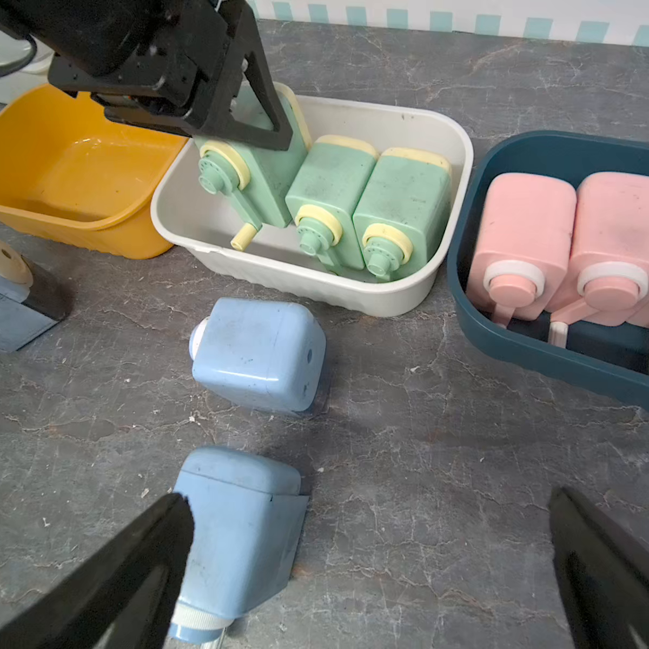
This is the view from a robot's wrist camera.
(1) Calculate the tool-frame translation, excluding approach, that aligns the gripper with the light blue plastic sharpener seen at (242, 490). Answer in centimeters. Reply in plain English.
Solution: Aligning the claw with the light blue plastic sharpener seen at (242, 490) in gripper coordinates takes 6.3 centimetres left and 6.5 centimetres down.
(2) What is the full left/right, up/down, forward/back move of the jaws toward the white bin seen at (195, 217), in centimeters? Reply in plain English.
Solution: Reaching the white bin means the fingers travel 16.3 centimetres left, 1.1 centimetres up and 27.9 centimetres forward.
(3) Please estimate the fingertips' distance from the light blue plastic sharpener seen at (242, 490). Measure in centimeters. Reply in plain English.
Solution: Distance from the claw tips to the light blue plastic sharpener seen at (242, 490) is estimated at 11.0 centimetres.
